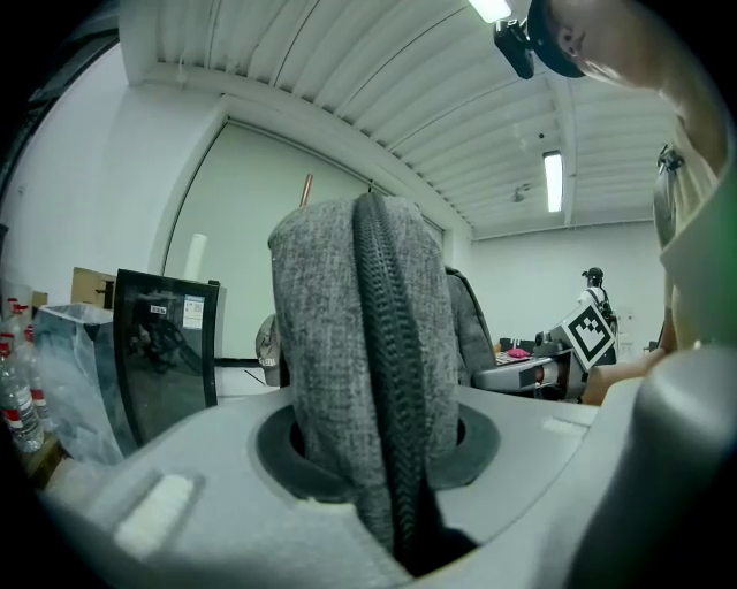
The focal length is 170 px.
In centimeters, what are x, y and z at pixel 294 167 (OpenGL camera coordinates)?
(-76.7, 125.3, -142.9)

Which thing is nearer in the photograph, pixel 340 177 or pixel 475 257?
pixel 340 177

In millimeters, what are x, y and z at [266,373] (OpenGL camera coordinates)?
(-432, -335, -618)

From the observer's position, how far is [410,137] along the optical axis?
1.608 m

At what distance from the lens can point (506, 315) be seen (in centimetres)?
294.0

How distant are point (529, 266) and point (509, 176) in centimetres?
187.4

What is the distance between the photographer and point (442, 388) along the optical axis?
2.32 inches

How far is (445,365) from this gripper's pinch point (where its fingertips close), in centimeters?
5.9

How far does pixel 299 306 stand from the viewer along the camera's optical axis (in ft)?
0.204

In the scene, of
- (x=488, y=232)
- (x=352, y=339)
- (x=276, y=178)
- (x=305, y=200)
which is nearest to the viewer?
(x=352, y=339)

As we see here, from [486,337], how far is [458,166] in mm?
2650

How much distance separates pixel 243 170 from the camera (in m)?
1.137

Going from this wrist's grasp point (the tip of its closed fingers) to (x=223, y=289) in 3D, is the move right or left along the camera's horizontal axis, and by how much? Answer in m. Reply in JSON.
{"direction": "left", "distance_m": 0.655}

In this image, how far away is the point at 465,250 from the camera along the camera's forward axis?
129.11 inches

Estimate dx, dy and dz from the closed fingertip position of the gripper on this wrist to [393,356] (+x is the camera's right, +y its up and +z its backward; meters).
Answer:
(0.000, 0.031, 0.052)

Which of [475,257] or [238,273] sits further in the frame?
[475,257]

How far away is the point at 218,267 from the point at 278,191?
849 millimetres

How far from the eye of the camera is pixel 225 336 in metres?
1.086

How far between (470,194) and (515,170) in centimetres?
82.8

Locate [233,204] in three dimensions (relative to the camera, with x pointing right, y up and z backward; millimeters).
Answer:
(-1135, 731, -1117)

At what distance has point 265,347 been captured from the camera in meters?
0.615

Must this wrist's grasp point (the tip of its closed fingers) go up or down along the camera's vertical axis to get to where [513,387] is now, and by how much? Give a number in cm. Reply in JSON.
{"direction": "down", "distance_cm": 5.7}

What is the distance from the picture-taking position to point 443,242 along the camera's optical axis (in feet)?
9.995

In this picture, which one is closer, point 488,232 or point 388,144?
point 388,144

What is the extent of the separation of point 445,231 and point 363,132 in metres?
2.209

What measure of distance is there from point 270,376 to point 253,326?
814 mm

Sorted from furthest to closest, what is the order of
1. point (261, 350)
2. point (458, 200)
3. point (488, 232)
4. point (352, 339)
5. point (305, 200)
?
point (488, 232), point (458, 200), point (305, 200), point (261, 350), point (352, 339)
